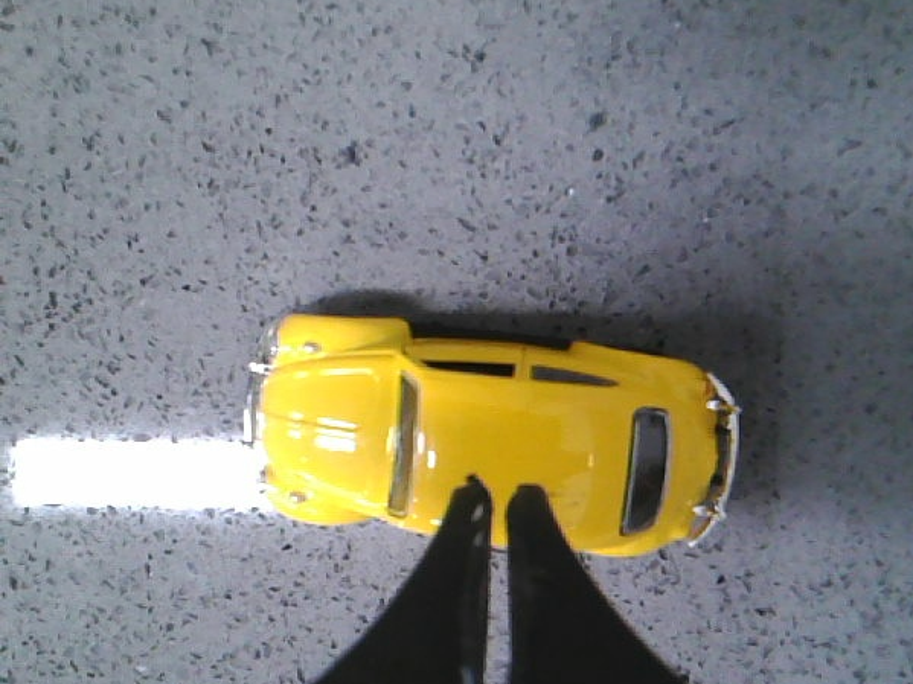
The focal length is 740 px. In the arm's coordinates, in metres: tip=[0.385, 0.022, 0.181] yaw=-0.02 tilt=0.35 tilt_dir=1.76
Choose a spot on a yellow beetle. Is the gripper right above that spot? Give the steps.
Yellow beetle: at (371, 418)
Going straight down, the gripper lands at: (515, 456)
Gap right in the image ≈ -0.028 m
Gap up in the image ≈ 0.014 m
Image right, in the arm's axes = (cos(yaw), sin(yaw)) = (cos(-0.02), sin(-0.02)) = (1.000, -0.020)
Image up, in the arm's axes = (-sin(yaw), cos(yaw)) = (0.020, 1.000)
Move = gap right · image right + gap up · image up = -0.028 · (1.000, -0.020) + 0.014 · (0.020, 1.000) = (-0.028, 0.015) m
Target = tip + move = (0.385, 0.022) + (-0.028, 0.015) = (0.357, 0.037) m
Distance to move = √((-0.028)² + 0.015²) = 0.032 m
Lined up (within 0.02 m)? 0.032 ≥ 0.02, so no
